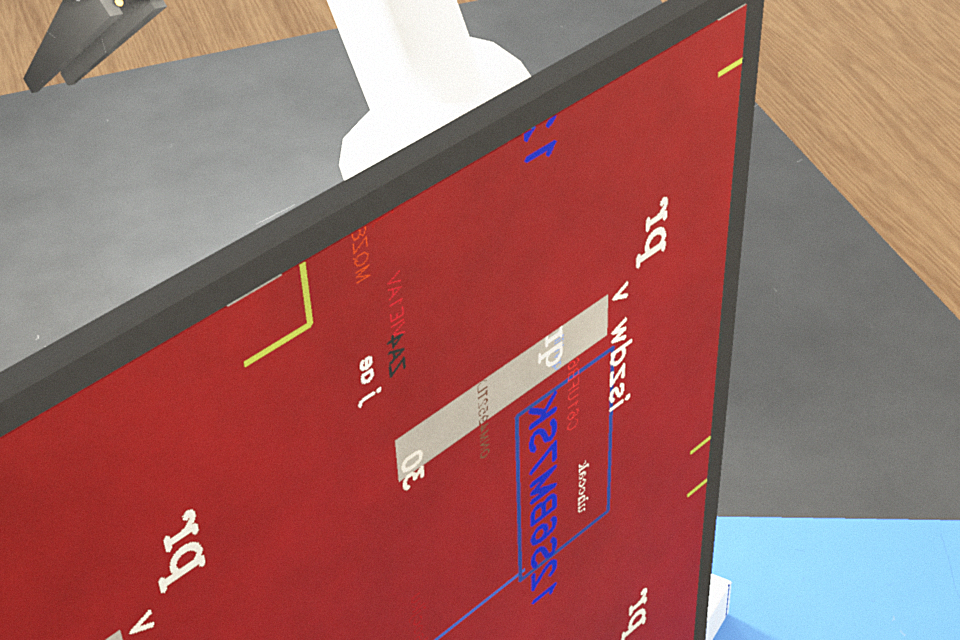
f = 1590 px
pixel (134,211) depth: 116 cm
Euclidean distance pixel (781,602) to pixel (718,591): 5 cm
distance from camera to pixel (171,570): 38 cm
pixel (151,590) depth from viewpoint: 37 cm
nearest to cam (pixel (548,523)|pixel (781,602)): pixel (548,523)
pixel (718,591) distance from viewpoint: 83 cm
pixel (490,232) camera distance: 41 cm
